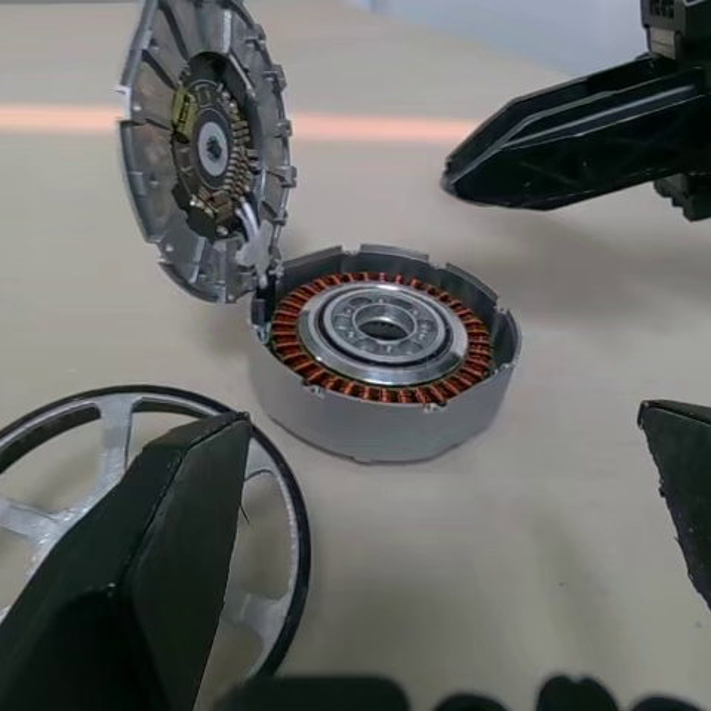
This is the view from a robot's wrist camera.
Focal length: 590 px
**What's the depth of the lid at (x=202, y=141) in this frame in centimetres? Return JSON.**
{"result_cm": 15.7}

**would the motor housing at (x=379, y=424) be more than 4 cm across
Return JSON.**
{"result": true}

